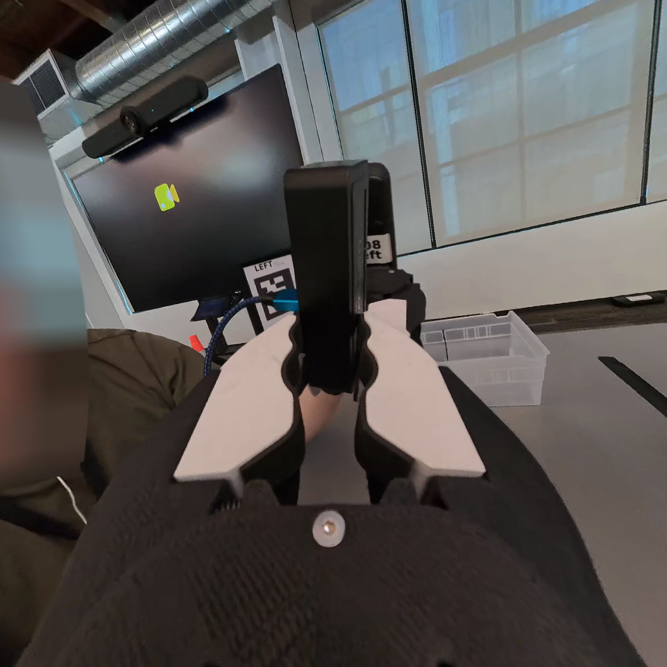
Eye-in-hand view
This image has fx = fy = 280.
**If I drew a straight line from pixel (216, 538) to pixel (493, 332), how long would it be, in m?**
0.686 m

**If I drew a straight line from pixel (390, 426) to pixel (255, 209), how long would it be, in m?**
1.694 m

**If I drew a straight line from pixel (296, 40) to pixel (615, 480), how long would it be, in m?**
3.414 m

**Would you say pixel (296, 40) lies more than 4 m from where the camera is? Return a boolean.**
false

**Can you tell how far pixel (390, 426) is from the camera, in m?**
0.073 m

